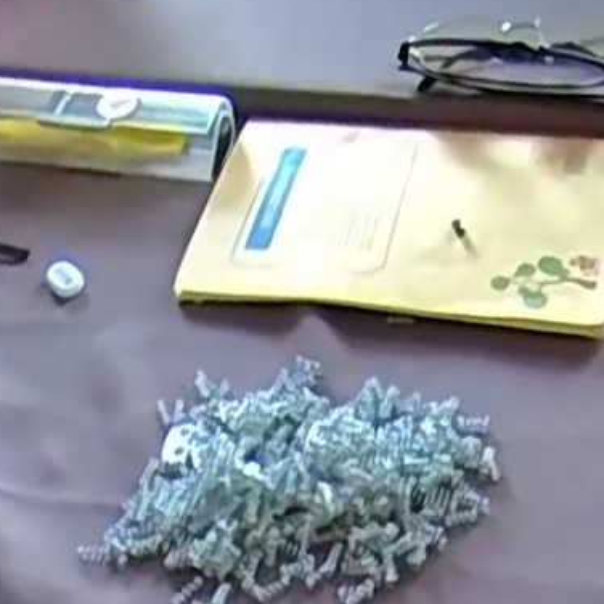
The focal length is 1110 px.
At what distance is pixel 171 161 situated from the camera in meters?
0.636

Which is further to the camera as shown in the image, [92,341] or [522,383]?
[92,341]

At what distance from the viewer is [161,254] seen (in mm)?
585

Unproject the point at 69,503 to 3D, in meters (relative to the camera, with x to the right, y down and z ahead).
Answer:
(-0.095, 0.082, 0.476)

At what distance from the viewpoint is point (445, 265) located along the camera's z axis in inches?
20.91

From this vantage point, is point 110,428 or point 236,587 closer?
point 236,587

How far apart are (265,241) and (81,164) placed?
136 mm

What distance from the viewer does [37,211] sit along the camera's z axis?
616mm

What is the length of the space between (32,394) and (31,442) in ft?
0.097

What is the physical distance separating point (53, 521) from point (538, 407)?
20.7cm

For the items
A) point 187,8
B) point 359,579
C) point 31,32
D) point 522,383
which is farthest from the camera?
point 187,8

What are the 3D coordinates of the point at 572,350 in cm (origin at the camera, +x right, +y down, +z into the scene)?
(12.3, 2.3, 50.1)

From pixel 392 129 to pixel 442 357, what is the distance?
158mm

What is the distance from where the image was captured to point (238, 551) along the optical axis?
44.4 centimetres

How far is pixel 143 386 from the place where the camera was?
518 millimetres

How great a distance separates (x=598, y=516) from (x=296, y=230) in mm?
210

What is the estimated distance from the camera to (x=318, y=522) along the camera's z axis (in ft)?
1.464

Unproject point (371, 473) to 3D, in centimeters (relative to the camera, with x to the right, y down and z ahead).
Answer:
(2.8, 6.8, 45.2)

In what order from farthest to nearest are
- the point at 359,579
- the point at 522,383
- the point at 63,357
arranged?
the point at 63,357
the point at 522,383
the point at 359,579

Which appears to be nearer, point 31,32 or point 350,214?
point 350,214

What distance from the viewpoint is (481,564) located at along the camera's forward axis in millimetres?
431

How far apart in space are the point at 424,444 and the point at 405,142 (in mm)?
194

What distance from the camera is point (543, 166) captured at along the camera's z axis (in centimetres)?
58.0
